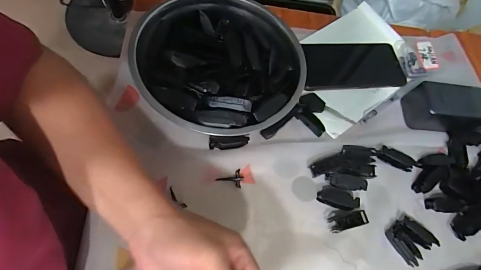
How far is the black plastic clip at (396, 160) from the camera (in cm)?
39.8
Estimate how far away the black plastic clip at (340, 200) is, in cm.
35.8
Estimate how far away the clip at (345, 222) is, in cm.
34.9
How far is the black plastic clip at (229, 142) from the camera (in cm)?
35.6
